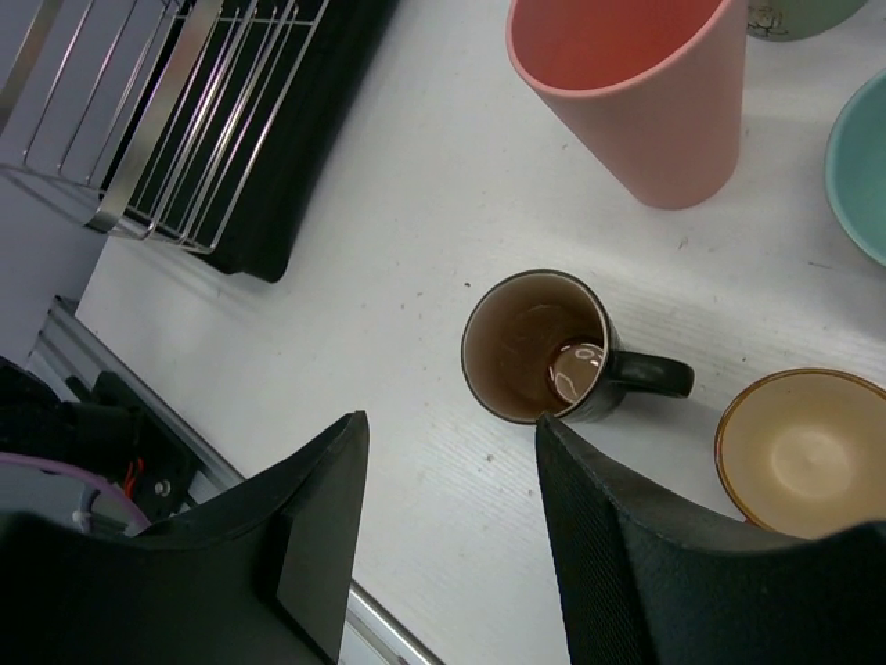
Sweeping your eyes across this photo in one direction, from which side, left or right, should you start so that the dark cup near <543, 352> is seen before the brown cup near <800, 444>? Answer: Left.
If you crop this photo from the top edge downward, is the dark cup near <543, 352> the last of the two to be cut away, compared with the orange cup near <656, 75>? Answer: Yes.
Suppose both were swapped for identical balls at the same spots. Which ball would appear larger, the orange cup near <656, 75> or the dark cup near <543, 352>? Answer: The orange cup.
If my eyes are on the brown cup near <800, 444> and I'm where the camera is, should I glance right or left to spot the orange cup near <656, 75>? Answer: Left.
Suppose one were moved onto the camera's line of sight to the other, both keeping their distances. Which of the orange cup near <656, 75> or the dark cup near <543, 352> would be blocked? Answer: The dark cup.
